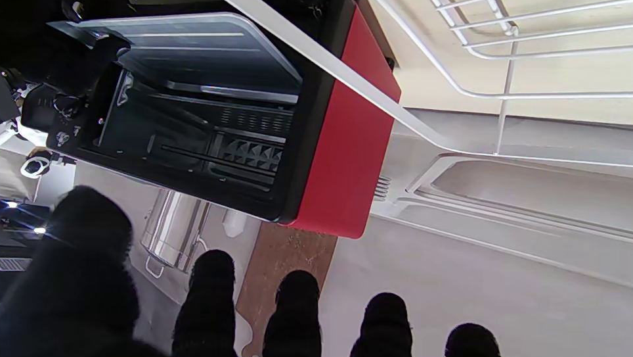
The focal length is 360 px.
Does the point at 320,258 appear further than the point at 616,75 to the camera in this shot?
Yes

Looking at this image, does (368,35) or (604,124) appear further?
(604,124)

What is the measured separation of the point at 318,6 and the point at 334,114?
0.249ft

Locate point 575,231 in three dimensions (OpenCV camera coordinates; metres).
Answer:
(0.296, 0.060, 0.421)

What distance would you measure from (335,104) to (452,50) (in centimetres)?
13.4

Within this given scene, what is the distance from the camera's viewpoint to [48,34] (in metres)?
0.296

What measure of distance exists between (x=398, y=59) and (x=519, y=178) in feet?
0.734

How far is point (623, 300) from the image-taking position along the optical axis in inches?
15.33

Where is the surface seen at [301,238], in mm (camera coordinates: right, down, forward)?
(-24, 94, 559)

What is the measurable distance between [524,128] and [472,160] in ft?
0.232

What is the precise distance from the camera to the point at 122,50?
0.329 meters

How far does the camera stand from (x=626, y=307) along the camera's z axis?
38.7 centimetres

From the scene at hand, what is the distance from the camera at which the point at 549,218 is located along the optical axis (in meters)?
0.434

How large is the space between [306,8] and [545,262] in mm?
389

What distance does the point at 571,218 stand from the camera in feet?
1.394

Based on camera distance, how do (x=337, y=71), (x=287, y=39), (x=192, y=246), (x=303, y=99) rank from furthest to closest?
1. (x=192, y=246)
2. (x=303, y=99)
3. (x=337, y=71)
4. (x=287, y=39)

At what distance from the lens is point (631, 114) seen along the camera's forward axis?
35.4 centimetres

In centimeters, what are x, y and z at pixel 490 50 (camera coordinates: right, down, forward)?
(14.4, -10.6, 30.4)

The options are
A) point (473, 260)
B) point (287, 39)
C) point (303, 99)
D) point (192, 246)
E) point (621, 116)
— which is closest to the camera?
point (287, 39)

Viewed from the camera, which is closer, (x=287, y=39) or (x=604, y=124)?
(x=287, y=39)

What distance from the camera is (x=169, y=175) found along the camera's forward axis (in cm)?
28.6

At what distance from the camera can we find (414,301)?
483 millimetres

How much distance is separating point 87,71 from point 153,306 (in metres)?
0.568
